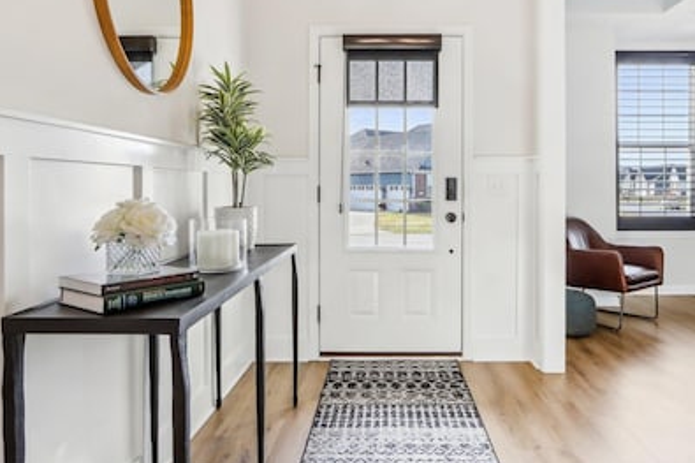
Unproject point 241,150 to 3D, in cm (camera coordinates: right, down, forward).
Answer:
(-49, -39, 269)

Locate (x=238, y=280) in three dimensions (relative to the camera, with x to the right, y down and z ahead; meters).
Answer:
(-0.34, 0.15, 1.82)

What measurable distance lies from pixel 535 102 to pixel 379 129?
3.23 ft

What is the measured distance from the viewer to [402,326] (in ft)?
11.8

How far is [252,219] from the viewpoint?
8.25 feet

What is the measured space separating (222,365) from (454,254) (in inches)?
59.2

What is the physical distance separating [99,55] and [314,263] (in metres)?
2.04

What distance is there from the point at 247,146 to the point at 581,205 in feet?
11.7

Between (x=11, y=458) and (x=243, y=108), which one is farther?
(x=243, y=108)

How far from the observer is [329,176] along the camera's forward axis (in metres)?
3.55

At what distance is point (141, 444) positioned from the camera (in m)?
2.15

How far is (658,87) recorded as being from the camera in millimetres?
5170

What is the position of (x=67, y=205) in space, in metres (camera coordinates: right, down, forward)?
(-0.78, -0.08, 1.64)

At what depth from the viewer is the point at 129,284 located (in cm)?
143

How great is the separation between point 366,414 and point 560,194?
165cm

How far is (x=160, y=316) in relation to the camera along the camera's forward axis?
136 cm

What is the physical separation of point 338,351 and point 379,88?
5.49 ft

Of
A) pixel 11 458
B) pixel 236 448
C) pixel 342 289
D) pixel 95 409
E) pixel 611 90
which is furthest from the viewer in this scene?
pixel 611 90

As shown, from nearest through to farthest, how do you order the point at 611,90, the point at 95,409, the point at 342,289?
the point at 95,409 → the point at 342,289 → the point at 611,90

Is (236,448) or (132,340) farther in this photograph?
(236,448)

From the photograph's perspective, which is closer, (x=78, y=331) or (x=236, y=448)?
(x=78, y=331)

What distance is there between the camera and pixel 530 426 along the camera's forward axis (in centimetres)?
260

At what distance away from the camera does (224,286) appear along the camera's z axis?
5.68ft
